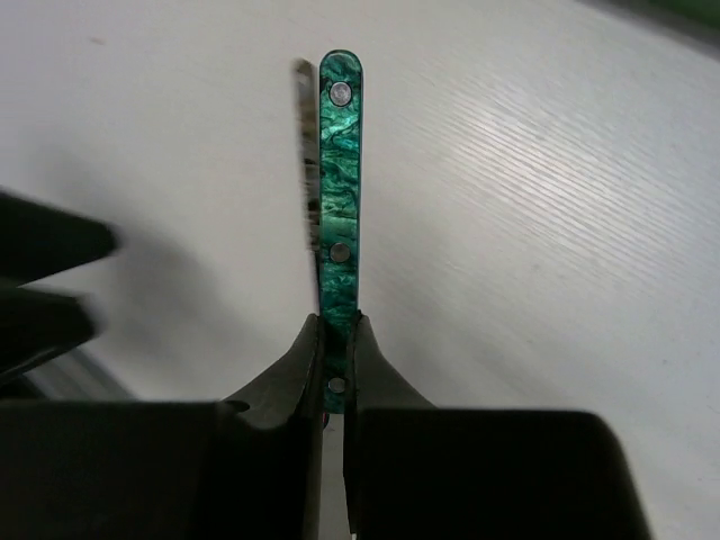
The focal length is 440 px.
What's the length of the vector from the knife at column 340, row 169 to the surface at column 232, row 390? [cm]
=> about 21 cm
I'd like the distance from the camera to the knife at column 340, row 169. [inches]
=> about 5 in
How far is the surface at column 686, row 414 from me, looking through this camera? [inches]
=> about 9 in
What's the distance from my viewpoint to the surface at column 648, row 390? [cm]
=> about 22 cm
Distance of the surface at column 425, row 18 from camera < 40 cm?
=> yes
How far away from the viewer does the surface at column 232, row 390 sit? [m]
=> about 0.29 m
